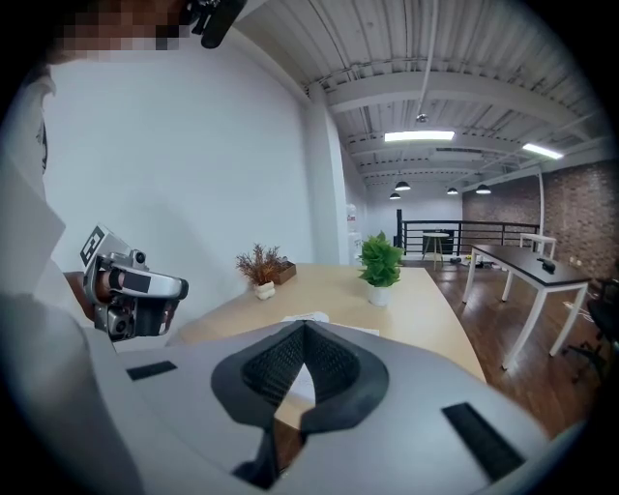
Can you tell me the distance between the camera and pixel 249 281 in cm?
83.7

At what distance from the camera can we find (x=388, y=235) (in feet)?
15.75

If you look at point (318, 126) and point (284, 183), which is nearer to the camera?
point (284, 183)

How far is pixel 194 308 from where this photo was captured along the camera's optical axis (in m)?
0.54

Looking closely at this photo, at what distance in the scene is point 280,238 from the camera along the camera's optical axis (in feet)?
3.66

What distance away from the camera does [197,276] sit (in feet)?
1.86

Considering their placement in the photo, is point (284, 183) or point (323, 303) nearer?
point (323, 303)

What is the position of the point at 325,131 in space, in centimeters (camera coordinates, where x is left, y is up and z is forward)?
(-20.4, 132.9, 137.8)

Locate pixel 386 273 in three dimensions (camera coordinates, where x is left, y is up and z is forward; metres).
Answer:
(-0.285, -0.087, 0.487)

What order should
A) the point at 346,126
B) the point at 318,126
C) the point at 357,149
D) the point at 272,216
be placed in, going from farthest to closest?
1. the point at 357,149
2. the point at 346,126
3. the point at 318,126
4. the point at 272,216

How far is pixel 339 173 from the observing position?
170.1 cm

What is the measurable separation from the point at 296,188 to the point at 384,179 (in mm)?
4619

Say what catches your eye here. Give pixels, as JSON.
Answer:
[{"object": "book", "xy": [308, 316]}]

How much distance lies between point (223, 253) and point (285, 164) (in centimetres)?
90.9

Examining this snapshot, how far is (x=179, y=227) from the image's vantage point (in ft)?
1.62

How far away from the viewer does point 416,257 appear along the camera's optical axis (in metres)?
3.07

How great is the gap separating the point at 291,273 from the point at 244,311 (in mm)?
415

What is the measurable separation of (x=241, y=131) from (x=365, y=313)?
118.3 cm
